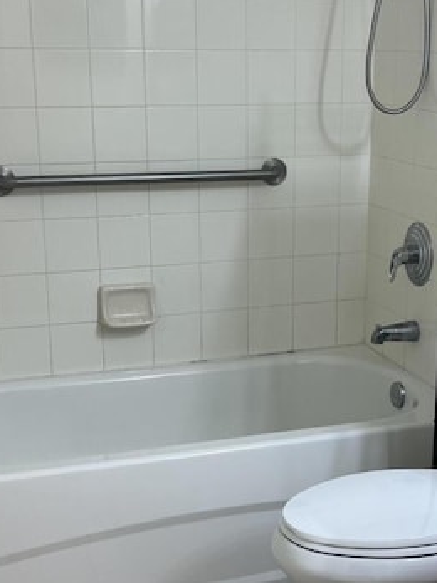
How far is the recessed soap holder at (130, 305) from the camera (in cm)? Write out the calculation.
Opposite edges: (97, 308), (155, 308)
Actual span: about 16.6 cm
Span in the image = 155 - 97 = 58 px
Focal length: about 1050 px
Depth = focal length * actual span / span in the image = 1050 * 16.6 / 58 = 300.5 cm
